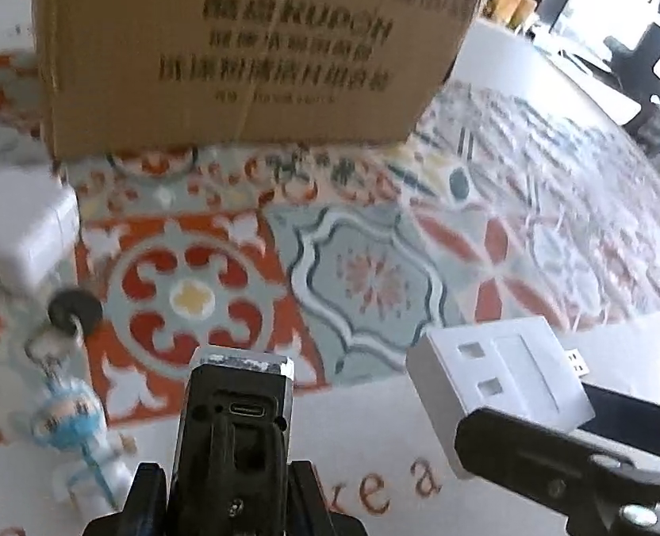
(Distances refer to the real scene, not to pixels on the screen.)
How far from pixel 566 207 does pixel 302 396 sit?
0.331 meters

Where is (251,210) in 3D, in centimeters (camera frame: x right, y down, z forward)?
(-3.9, -3.0, 24.5)

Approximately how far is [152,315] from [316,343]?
2.78 inches

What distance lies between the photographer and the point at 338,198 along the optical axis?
0.909 ft

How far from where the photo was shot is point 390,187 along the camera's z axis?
0.997 feet

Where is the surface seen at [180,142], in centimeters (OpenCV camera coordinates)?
(-7.7, -7.0, 24.9)

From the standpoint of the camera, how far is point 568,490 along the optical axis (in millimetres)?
98

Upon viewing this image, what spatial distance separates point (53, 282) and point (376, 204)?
182mm

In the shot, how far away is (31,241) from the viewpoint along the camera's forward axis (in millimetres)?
156

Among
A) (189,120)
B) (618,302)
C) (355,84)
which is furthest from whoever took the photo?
(618,302)

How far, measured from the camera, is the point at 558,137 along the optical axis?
1.703ft

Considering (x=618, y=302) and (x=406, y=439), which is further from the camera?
(x=618, y=302)

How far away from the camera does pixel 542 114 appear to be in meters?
0.548

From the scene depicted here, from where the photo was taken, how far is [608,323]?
0.322 m

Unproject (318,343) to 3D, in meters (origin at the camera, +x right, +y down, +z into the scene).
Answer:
(-0.005, 0.033, 0.210)

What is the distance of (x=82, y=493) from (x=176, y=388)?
0.188 feet

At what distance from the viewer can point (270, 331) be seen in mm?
204

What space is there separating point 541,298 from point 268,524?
0.850 ft

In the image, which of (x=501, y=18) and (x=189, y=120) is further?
(x=501, y=18)

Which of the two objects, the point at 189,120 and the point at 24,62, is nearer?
the point at 189,120

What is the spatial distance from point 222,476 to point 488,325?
11.2 centimetres

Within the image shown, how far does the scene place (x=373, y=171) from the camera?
30.8 centimetres

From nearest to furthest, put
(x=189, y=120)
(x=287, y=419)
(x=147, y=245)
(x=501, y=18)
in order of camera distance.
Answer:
1. (x=287, y=419)
2. (x=147, y=245)
3. (x=189, y=120)
4. (x=501, y=18)
